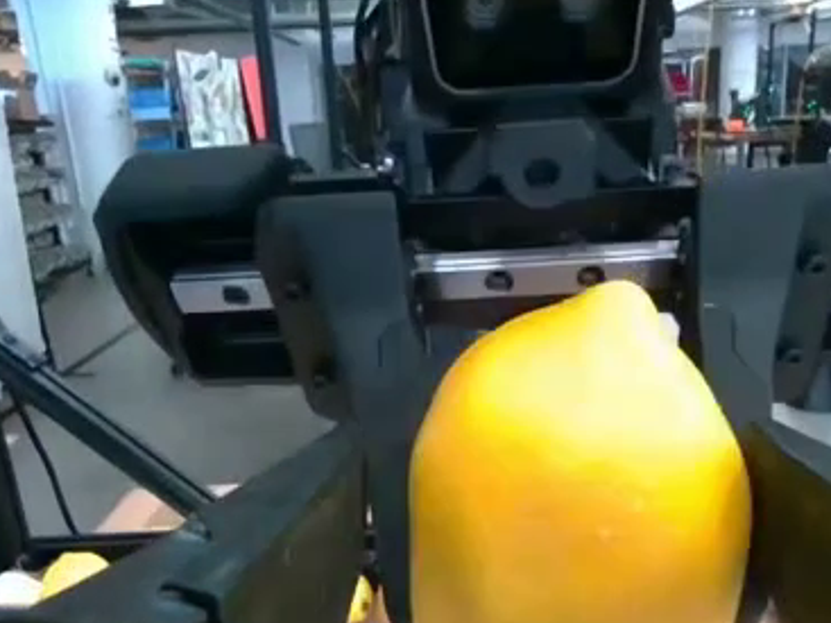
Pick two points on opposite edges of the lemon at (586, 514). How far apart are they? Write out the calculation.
Actual size ≈ 4.9 cm
Edges: (410, 514), (750, 514)
Size in the image = 750 − 410 = 340 px
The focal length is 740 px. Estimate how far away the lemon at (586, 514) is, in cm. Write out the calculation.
Distance = focal length × actual size / size in the image = 740 × 4.9 / 340 = 10.7 cm
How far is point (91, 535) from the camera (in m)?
0.632
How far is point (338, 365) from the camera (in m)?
0.152
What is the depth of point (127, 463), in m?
0.546
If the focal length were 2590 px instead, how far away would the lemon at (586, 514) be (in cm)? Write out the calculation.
Distance = focal length × actual size / size in the image = 2590 × 4.9 / 340 = 37.3 cm
